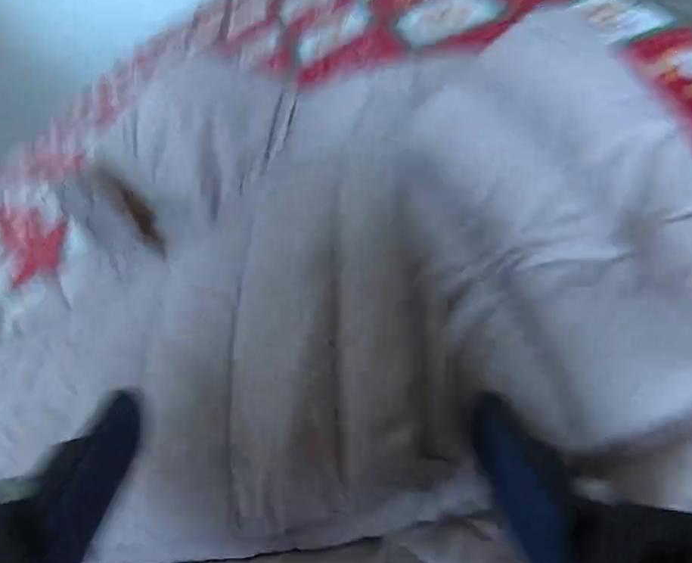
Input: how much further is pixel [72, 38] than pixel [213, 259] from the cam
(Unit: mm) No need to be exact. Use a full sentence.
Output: Relative to the camera, pixel [72, 38] is deeper than pixel [213, 259] by 1439 millimeters.
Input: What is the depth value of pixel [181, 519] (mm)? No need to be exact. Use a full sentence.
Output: Pixel [181, 519] has a depth from the camera of 146 millimeters.
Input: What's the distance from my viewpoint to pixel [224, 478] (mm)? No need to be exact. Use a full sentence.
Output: The z-distance from the camera to pixel [224, 478] is 153 millimeters.
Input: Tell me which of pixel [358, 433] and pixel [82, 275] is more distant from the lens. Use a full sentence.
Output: Of pixel [358, 433] and pixel [82, 275], the more remote from the camera is pixel [82, 275].
